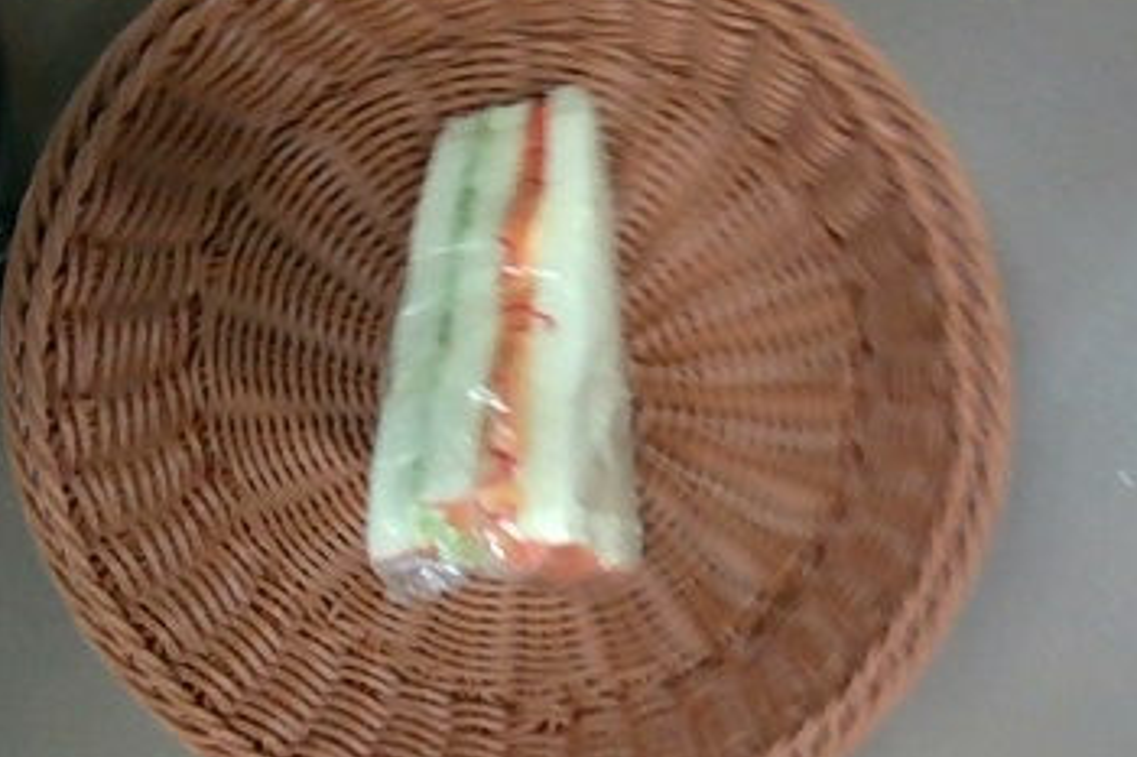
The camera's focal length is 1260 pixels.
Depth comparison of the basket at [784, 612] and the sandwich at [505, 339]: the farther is the basket.
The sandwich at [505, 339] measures 6.3 cm across.
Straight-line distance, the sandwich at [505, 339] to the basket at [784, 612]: 14.3 cm.
